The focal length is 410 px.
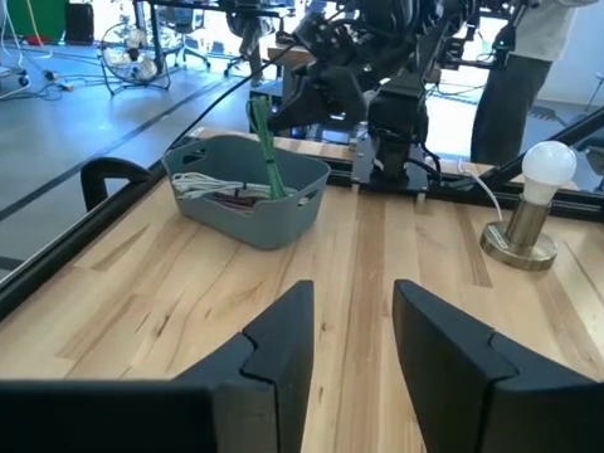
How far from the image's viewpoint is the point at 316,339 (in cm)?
39.4

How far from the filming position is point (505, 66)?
1.727 m

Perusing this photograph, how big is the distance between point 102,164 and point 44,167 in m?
2.301

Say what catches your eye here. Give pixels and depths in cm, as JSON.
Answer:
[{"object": "teal bin", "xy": [247, 224], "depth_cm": 49.7}]

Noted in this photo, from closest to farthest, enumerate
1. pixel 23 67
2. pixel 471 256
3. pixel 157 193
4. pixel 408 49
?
1. pixel 408 49
2. pixel 471 256
3. pixel 157 193
4. pixel 23 67

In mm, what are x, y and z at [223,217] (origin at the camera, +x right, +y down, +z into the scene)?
(-98, -12, 514)

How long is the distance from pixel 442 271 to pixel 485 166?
380 mm

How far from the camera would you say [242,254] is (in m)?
0.504

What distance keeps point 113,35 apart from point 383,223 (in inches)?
164.30

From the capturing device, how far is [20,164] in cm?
253.8

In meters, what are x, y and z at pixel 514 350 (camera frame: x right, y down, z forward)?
(0.035, 0.021, 0.066)

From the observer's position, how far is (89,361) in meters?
0.359

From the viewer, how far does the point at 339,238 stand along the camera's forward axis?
1.794 ft

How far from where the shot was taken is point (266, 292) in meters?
0.447

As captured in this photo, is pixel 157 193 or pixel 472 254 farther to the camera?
pixel 157 193

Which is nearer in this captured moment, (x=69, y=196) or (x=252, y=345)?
(x=252, y=345)

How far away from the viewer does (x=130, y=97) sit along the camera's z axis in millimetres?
3783

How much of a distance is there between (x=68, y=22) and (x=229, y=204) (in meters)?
4.864
